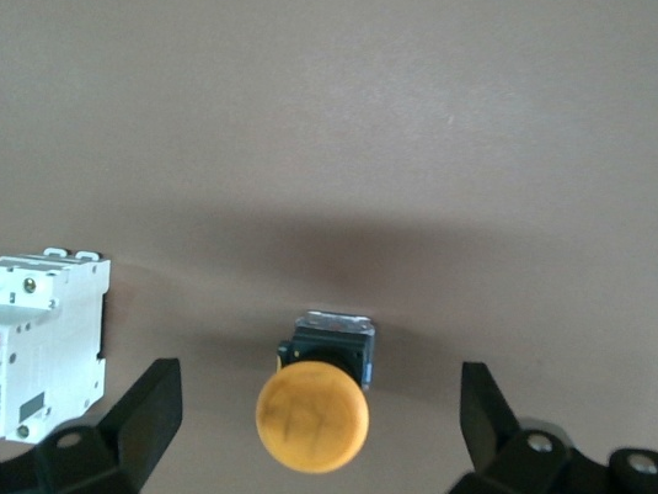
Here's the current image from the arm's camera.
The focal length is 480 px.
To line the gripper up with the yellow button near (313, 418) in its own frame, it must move 1.4 cm down.
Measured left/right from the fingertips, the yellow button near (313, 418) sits 0.4 cm to the left.
